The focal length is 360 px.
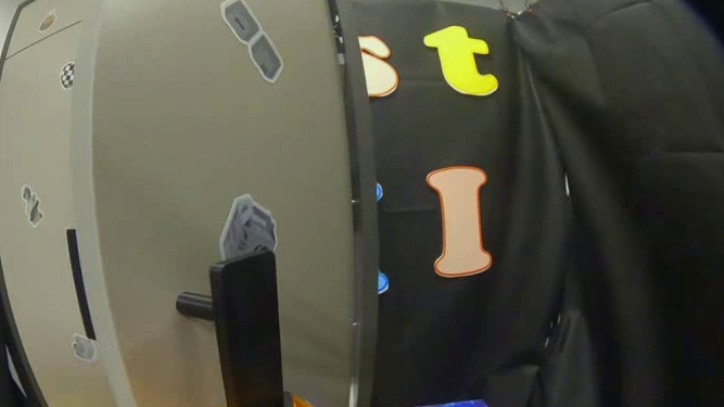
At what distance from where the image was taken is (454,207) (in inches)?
14.61

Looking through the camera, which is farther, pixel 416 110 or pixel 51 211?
pixel 416 110

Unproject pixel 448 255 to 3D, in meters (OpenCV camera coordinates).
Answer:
(0.097, 0.060, 0.370)

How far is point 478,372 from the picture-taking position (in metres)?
0.372

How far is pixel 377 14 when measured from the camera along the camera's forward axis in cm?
37.2

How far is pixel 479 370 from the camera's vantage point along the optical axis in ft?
1.220

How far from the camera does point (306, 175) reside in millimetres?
154

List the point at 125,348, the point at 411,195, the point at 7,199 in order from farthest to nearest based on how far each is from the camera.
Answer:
1. the point at 411,195
2. the point at 7,199
3. the point at 125,348

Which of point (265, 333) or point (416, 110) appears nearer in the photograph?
point (265, 333)

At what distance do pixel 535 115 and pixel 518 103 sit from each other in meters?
0.026

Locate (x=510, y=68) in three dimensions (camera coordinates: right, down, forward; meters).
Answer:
(0.198, -0.194, 0.380)

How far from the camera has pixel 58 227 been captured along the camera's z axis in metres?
0.119

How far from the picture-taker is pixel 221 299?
0.316 ft

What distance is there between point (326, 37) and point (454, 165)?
24.1 cm

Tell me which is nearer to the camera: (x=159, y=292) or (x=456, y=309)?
(x=159, y=292)

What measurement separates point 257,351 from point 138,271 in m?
0.052

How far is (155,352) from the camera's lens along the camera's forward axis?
0.095 metres

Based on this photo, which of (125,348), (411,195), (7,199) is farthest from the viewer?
(411,195)

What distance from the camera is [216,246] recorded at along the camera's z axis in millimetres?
122

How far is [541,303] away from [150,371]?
39.4 cm

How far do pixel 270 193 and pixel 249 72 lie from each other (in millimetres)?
66

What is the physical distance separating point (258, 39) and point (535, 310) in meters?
0.397

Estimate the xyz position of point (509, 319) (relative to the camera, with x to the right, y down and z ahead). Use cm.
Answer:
(18.4, 14.3, 36.8)
